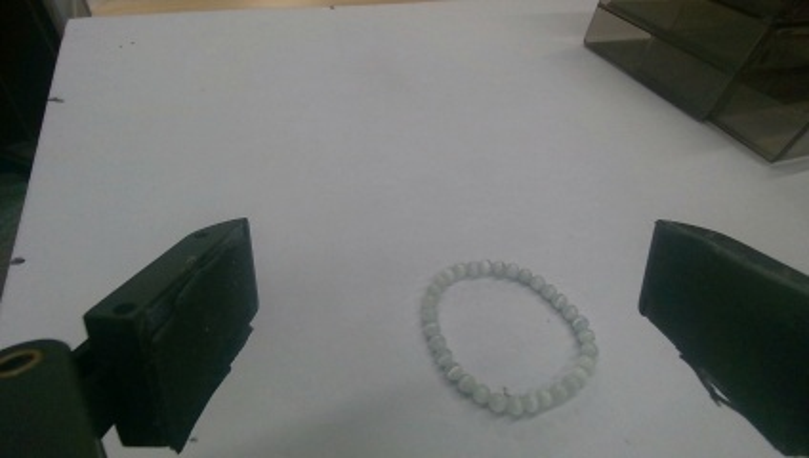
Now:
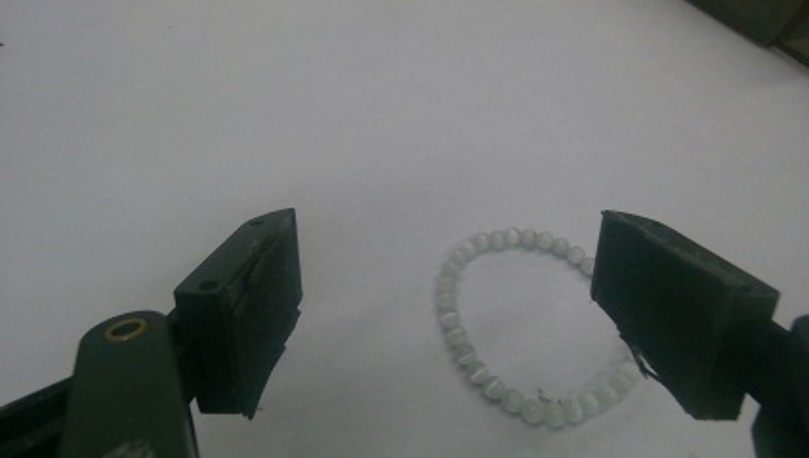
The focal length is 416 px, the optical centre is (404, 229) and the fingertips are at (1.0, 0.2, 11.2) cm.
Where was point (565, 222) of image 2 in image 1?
[530, 256]
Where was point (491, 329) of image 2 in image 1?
[466, 338]
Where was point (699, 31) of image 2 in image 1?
[648, 105]
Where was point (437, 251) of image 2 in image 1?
[422, 276]
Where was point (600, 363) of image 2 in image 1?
[555, 368]
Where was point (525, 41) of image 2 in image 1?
[502, 107]
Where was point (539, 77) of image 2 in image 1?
[513, 137]
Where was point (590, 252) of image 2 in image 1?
[549, 281]
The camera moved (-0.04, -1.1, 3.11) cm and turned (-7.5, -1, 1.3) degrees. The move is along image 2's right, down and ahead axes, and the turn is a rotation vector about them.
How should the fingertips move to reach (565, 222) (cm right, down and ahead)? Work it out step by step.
Match in image 1: (530, 256)
Lens distortion: small
With the camera's turn undone = (530, 256) rotated by (7.5, 1, -1.3) degrees = (538, 198)
Parallax in x = 538 - 565 = -27 px
Pixels from centre = 538 - 404 = 134 px
Depth = (focal length * move right - pixels from centre * move ahead) / parallax = (416 * (-0.04) - 134 * 3.11) / (-27) = (-16.64 - 416.74) / (-27) = -433.38 / (-27) = 16.1 cm
Right of the camera = (x - centre x) * depth / focal length = (565 - 404) * 16.1 / 416 = 6.2 cm
Down from the camera = (y - centre y) * depth / focal length = (222 - 229) * 16.1 / 416 = -0.3 cm
Offset = (right, down, depth) - fingertips = (6.2, -0.3, 16.1) - (1.0, 0.2, 11.2) = (5.2, -0.5, 4.9) cm
Between the fingers? no
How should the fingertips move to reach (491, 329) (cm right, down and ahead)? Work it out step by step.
Match in image 1: (466, 338)
Lens distortion: small
With the camera's turn undone = (466, 338) rotated by (7.5, 1, -1.3) degrees = (474, 280)
Parallax in y = 280 - 329 = -49 px
Pixels from centre = 280 - 229 = 51 px
Depth = (focal length * move down - pixels from centre * move ahead) / parallax = (416 * (-1.1) - 51 * 3.11) / (-49) = (-457.6 - 158.61) / (-49) = -616.21 / (-49) = 12.6 cm
Right of the camera = (x - centre x) * depth / focal length = (491 - 404) * 12.6 / 416 = 2.6 cm
Down from the camera = (y - centre y) * depth / focal length = (329 - 229) * 12.6 / 416 = 3.0 cm
Offset = (right, down, depth) - fingertips = (2.6, 3.0, 12.6) - (1.0, 0.2, 11.2) = (1.6, 2.8, 1.4) cm
Between the fingers? no
